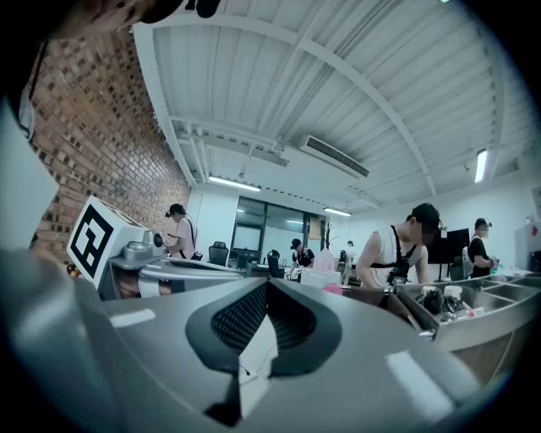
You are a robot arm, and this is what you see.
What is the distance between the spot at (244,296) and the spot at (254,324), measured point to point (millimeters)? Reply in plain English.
Somewhere around 35 mm.
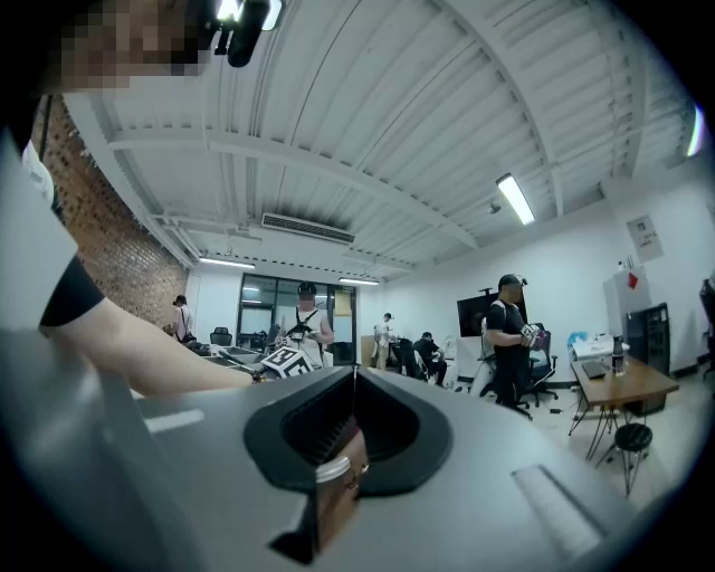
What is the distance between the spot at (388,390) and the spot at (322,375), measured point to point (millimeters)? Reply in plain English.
Somewhere around 35 mm.
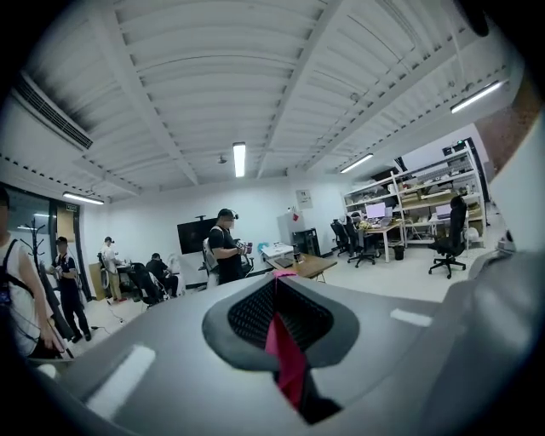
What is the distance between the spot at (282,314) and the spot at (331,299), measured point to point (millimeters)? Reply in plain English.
Somewhere around 60 mm.
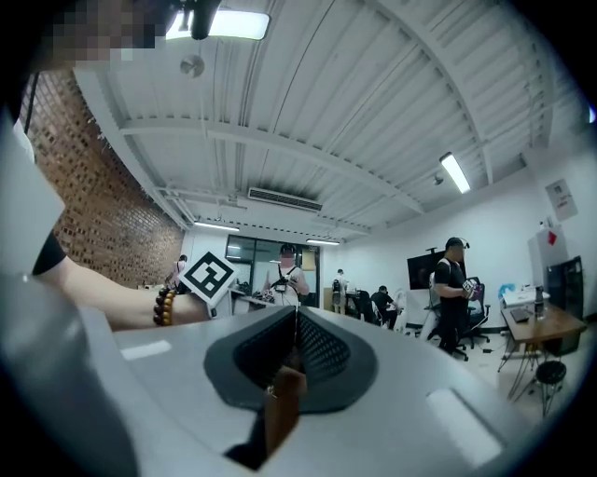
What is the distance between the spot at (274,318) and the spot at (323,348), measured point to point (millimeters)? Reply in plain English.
Somewhere around 36 mm.
